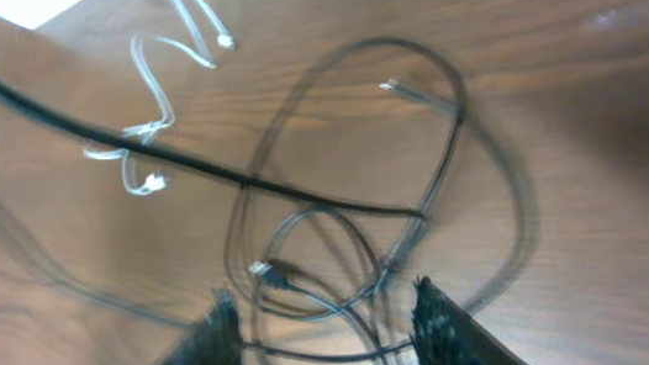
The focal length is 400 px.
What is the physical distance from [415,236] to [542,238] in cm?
8.5

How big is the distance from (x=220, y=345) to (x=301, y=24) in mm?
392

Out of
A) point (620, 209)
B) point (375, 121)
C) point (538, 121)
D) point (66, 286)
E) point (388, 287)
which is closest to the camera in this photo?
point (620, 209)

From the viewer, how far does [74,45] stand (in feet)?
2.41

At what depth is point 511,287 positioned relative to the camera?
0.26m

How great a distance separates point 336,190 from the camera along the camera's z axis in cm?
35.2

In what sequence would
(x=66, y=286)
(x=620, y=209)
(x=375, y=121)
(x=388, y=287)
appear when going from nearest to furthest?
(x=620, y=209) < (x=388, y=287) < (x=375, y=121) < (x=66, y=286)

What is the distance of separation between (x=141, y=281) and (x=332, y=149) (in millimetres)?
293

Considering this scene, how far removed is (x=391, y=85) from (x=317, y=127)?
3.11 inches

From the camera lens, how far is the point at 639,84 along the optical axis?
0.25m

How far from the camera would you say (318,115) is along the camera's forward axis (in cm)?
38.1

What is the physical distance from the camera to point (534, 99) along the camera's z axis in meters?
0.28

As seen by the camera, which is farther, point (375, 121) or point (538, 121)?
point (375, 121)

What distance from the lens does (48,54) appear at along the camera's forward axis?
2.620ft

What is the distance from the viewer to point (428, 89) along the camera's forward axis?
32.4 centimetres

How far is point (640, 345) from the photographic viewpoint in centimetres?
22.1

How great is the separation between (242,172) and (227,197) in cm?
3.2

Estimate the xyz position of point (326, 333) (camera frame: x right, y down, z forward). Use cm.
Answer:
(0.1, 12.4, 32.7)

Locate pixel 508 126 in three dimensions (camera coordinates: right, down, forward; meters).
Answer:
(0.131, -0.040, 0.285)

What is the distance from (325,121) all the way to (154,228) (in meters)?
0.26

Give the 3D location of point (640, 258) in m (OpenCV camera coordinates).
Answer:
(0.181, 0.043, 0.229)

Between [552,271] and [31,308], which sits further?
[31,308]

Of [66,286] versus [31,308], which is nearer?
[66,286]
